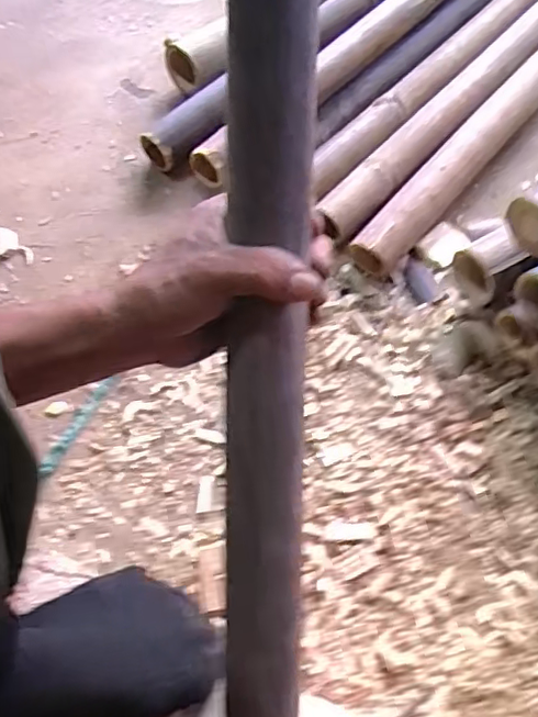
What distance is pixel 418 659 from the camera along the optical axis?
0.592 m

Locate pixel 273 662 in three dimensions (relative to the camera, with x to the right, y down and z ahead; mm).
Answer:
(2, 187, 436)

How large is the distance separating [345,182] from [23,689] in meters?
0.586

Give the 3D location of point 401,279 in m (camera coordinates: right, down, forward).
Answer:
(0.156, -0.096, 0.754)

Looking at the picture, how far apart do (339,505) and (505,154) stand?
1.688ft

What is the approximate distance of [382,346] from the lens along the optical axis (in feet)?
2.336

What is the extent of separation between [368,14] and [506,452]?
1.930ft

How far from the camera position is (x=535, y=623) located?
601 mm

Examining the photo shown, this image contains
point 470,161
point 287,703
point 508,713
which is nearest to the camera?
point 287,703

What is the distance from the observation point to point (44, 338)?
0.378m

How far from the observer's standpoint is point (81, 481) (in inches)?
25.07

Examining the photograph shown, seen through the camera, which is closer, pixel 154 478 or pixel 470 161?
pixel 154 478

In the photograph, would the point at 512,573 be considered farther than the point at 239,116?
Yes

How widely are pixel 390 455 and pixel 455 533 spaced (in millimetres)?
90

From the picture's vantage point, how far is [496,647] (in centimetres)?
59.3

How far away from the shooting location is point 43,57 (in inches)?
35.37

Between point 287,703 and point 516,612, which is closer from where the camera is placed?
point 287,703

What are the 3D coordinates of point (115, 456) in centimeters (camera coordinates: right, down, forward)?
(-15.2, 9.3, 65.0)

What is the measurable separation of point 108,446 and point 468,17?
2.632ft

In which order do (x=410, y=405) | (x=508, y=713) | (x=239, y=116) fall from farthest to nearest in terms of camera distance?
(x=410, y=405) > (x=508, y=713) > (x=239, y=116)

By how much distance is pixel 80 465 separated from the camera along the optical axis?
643 millimetres

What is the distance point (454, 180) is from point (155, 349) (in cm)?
51.1

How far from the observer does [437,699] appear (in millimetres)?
578
